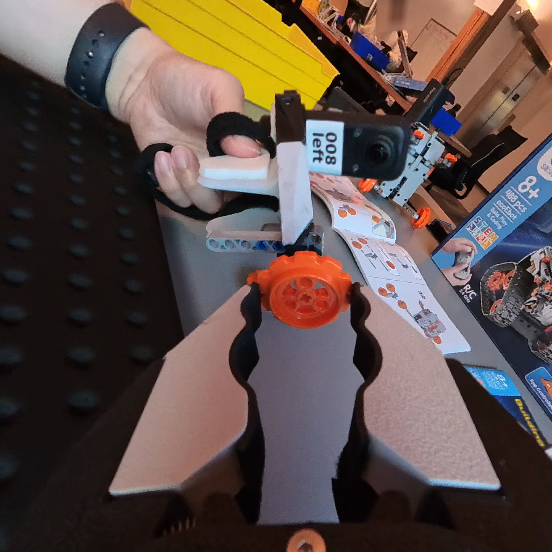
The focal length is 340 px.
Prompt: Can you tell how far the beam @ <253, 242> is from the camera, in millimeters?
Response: The depth is 167 mm.

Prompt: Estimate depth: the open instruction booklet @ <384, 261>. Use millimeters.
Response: I'd say 407 mm.

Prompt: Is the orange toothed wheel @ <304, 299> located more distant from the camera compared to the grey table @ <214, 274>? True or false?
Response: False.

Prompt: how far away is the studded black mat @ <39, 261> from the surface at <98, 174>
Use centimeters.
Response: It's about 9.1 cm.

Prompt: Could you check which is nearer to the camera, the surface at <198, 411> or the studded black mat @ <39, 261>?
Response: It's the surface at <198, 411>.

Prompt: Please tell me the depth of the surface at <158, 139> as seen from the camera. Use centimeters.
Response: Around 25.8 cm.

